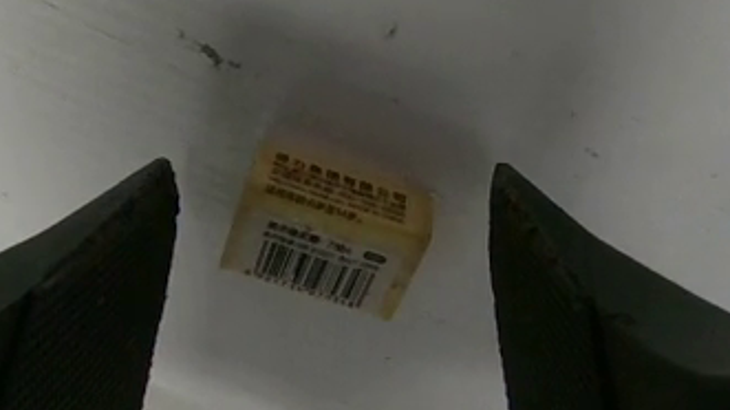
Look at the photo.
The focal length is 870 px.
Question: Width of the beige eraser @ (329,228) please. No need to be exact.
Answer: 3cm

